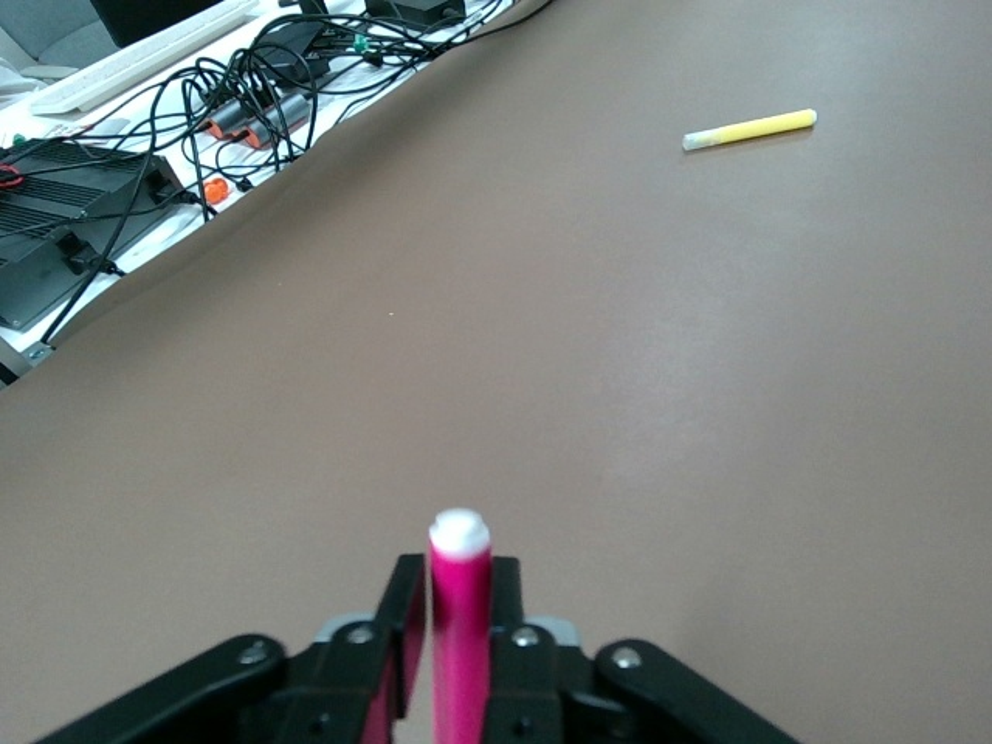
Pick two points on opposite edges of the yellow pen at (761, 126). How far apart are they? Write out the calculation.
True size ≈ 13.4 cm
Endpoints: (682, 143), (815, 116)
Apparent size = √((815 - 682)² + (143 - 116)²) = 136 px
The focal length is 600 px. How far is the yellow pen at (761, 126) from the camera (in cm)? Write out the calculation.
Depth = focal length × true size / apparent size = 600 × 13.4 / 136 = 59.1 cm
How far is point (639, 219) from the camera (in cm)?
54.5
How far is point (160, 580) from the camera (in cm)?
38.3
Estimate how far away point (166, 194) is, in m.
0.688
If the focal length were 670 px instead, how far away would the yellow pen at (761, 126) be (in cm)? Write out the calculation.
Depth = focal length × true size / apparent size = 670 × 13.4 / 136 = 66.0 cm
